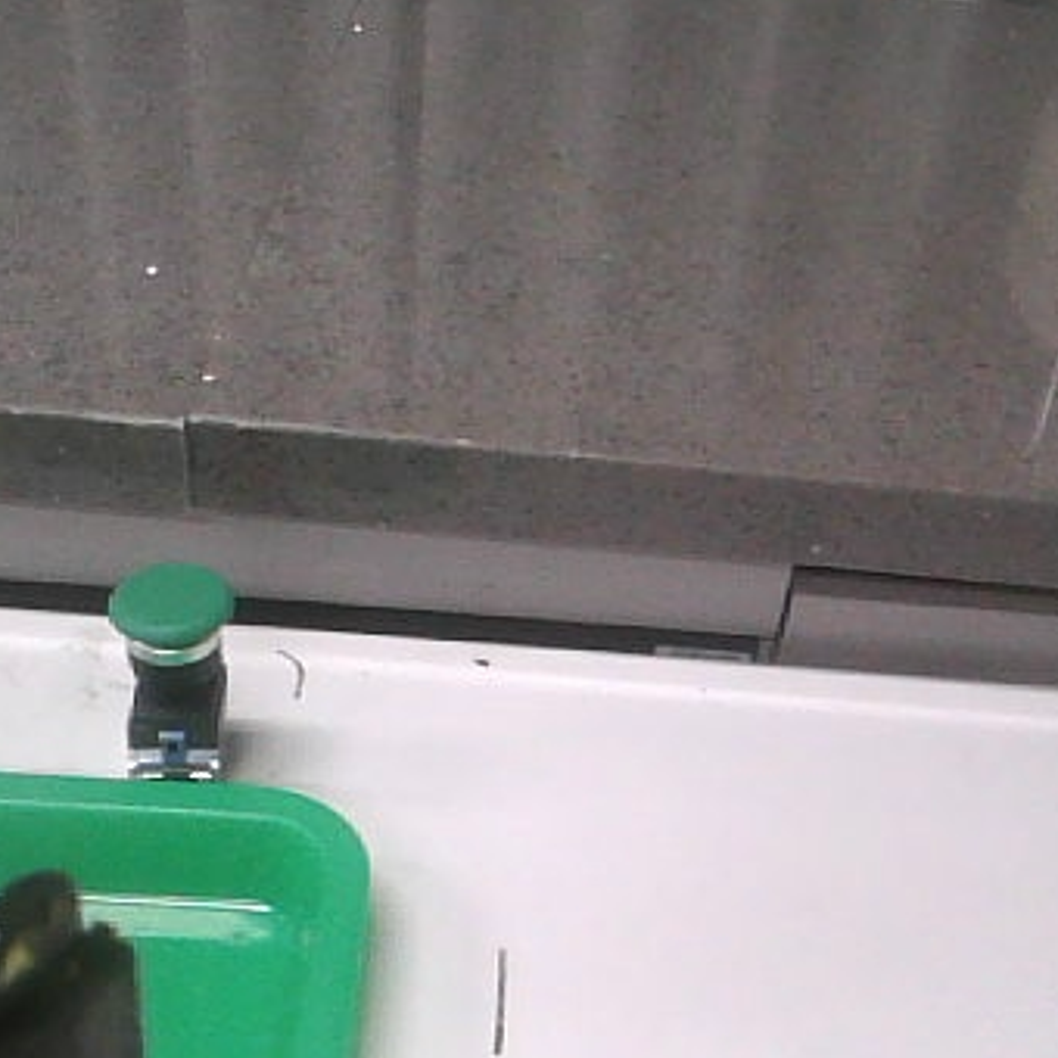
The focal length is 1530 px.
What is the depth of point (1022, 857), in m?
0.539
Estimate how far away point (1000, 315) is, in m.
0.674
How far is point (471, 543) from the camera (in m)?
0.577
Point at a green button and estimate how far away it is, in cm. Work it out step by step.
Position in the image: (169, 605)
Opposite edges: (110, 606), (231, 606)
Size in pixels = 231 - 110 = 121 px
True size ≈ 3.7 cm
Depth = focal length × true size / size in pixels = 1530 × 3.7 / 121 = 46.8 cm
